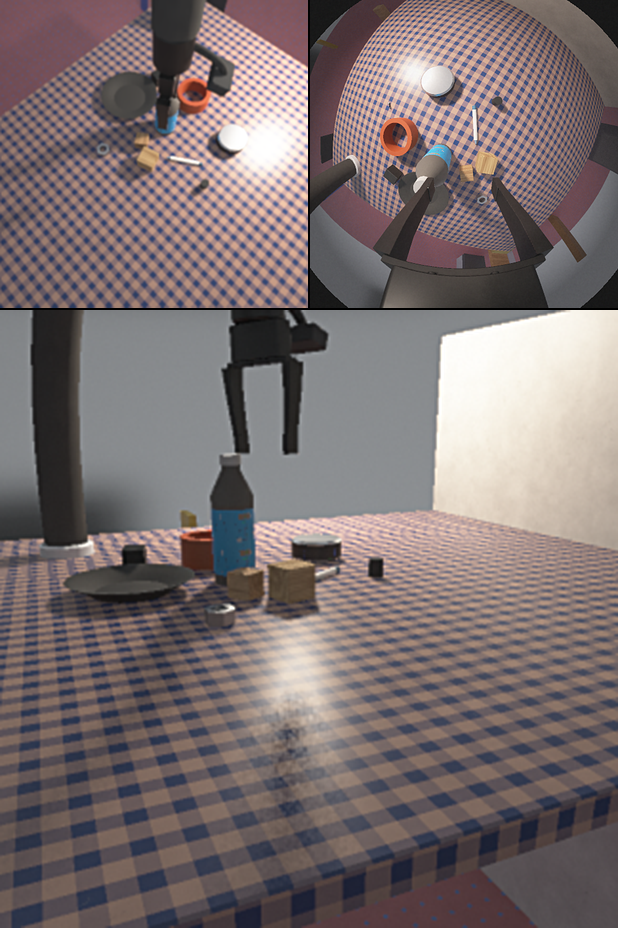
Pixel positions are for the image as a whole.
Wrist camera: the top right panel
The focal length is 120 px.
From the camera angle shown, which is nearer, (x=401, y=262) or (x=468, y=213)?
(x=401, y=262)

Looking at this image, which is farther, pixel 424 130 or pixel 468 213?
pixel 468 213

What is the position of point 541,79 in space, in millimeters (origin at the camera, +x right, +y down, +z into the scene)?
(247, -244, 266)

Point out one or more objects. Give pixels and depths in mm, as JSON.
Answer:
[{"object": "block", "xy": [485, 163], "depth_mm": 290}, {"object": "cylinder", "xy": [497, 101], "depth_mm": 265}, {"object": "nut", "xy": [483, 199], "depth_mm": 369}, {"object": "can", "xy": [437, 81], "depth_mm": 240}, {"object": "bottle", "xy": [433, 166], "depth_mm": 187}, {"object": "pen", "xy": [475, 123], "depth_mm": 296}]

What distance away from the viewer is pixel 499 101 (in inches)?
10.43

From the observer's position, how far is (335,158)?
31.2 centimetres

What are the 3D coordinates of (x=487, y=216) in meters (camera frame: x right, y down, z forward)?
(0.090, 0.237, 0.400)

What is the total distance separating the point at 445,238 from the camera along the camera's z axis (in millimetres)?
437

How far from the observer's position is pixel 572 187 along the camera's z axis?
4.964ft

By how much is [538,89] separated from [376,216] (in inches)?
103.37

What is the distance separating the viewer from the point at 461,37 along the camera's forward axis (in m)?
0.227

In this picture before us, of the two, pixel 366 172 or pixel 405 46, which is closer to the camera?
pixel 405 46

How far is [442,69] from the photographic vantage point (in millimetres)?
231

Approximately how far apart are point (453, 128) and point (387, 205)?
40.3 cm

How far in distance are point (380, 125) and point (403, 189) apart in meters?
0.221

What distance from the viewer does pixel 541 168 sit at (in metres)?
0.352

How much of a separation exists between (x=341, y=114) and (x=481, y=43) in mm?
566

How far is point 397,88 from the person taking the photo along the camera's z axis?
0.266 m
